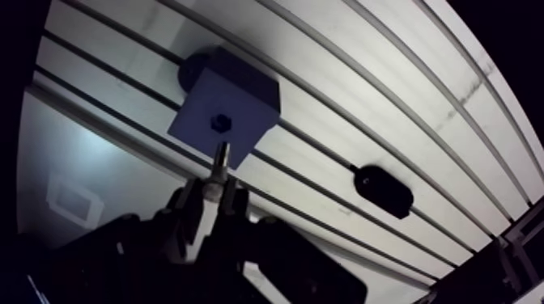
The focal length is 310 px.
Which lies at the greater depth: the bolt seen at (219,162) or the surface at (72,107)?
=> surface at (72,107)
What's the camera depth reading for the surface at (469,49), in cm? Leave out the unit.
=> 28.3
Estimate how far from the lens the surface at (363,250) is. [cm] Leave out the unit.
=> 48.0
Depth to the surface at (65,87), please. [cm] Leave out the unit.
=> 31.5
